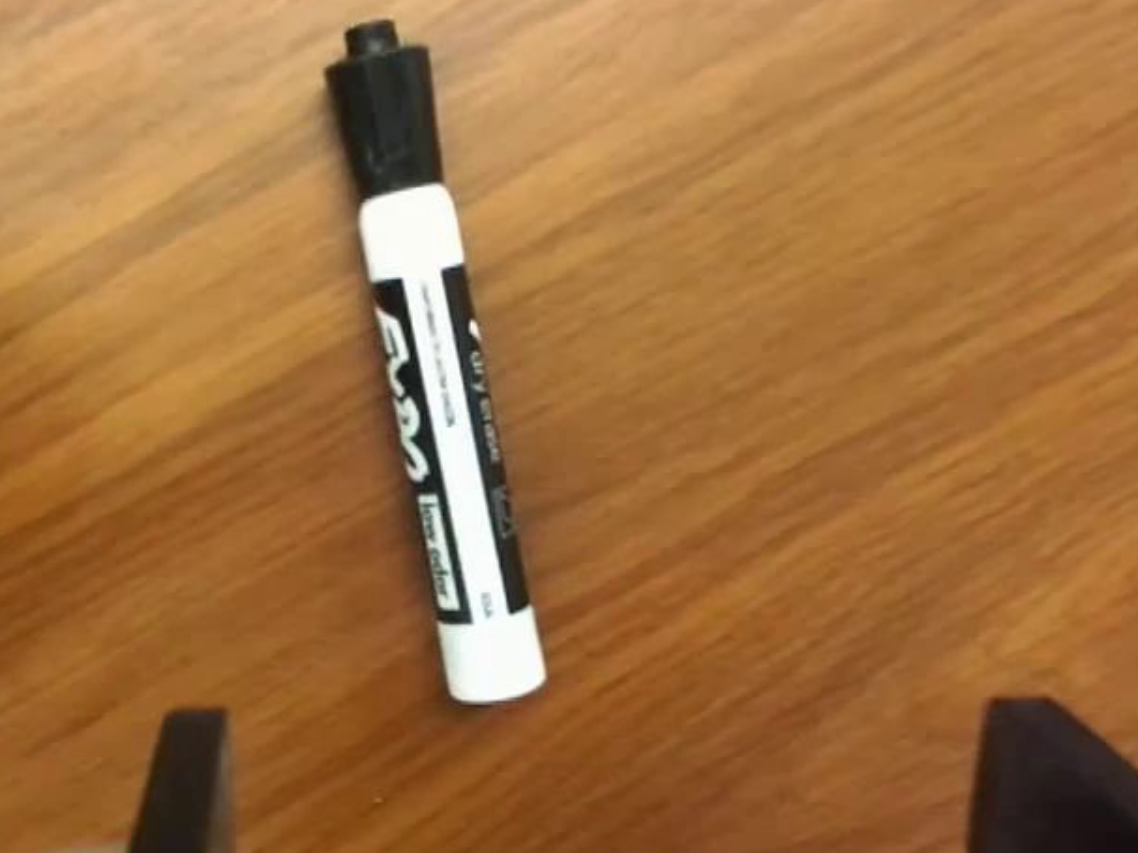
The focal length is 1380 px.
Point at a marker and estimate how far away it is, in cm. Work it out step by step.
Location: (383, 98)
Opposite edges: (369, 22), (498, 700)
Size in pixels = √((498 - 369)² + (700 - 22)²) = 690 px
Actual size ≈ 12.3 cm
Distance from the camera = focal length · actual size / size in pixels = 1380 · 12.3 / 690 = 24.6 cm
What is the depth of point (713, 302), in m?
0.259
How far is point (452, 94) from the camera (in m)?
0.248
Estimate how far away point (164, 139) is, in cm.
24.7
